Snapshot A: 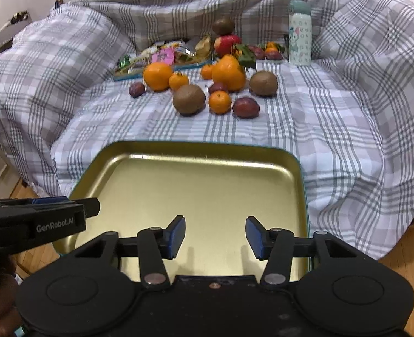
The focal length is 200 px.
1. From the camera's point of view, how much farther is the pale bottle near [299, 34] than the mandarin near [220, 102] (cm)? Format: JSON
{"answer_cm": 7.7}
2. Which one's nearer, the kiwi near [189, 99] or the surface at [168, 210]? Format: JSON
{"answer": "surface at [168, 210]"}
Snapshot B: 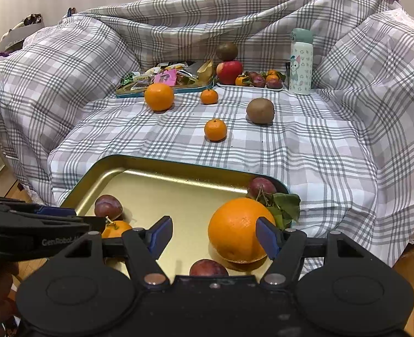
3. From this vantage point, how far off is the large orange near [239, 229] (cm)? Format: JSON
{"answer_cm": 18.0}
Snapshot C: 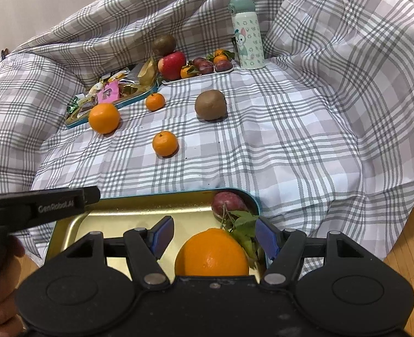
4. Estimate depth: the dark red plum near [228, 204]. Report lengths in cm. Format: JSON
{"answer_cm": 22.9}
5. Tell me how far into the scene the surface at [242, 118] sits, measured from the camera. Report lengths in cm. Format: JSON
{"answer_cm": 32.4}
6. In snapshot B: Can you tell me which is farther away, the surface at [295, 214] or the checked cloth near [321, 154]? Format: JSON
{"answer": "checked cloth near [321, 154]"}
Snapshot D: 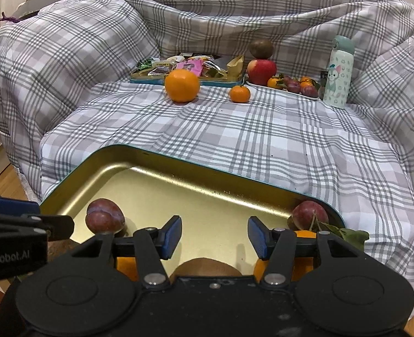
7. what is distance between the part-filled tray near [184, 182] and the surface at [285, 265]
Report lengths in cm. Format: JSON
{"answer_cm": 18.9}
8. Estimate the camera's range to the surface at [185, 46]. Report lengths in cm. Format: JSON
{"answer_cm": 57.7}
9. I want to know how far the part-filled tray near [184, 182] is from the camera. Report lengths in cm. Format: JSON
{"answer_cm": 24.1}
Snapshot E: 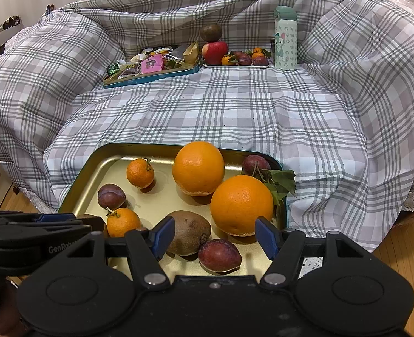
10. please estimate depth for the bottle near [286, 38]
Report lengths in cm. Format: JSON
{"answer_cm": 43.3}
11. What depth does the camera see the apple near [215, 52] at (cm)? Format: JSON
{"answer_cm": 50.1}
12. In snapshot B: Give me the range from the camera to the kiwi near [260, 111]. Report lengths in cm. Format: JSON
{"answer_cm": 36.2}
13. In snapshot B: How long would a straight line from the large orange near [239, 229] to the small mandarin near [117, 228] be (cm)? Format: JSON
{"answer_cm": 13.5}
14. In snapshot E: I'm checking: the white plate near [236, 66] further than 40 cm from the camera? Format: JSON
{"answer": true}
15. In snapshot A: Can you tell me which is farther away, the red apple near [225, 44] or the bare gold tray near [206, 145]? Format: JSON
{"answer": "red apple"}
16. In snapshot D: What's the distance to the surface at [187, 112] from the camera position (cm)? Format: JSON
{"answer_cm": 35.6}
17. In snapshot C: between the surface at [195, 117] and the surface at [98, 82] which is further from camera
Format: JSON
{"answer": "surface at [98, 82]"}
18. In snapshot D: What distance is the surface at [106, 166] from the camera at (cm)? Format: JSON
{"answer_cm": 25.2}
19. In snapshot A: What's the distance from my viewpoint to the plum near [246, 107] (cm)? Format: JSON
{"answer_cm": 31.3}
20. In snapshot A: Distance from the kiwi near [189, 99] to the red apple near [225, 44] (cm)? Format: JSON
{"answer_cm": 26.9}
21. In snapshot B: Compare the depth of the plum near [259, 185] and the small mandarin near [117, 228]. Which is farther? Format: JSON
{"answer": "plum"}
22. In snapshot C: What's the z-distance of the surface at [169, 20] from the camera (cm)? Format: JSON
{"answer_cm": 44.6}
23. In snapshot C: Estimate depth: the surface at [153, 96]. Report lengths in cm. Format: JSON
{"answer_cm": 40.4}
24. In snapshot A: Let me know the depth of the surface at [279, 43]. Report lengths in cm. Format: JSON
{"answer_cm": 52.9}
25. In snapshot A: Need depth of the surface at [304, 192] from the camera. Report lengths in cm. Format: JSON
{"answer_cm": 20.6}
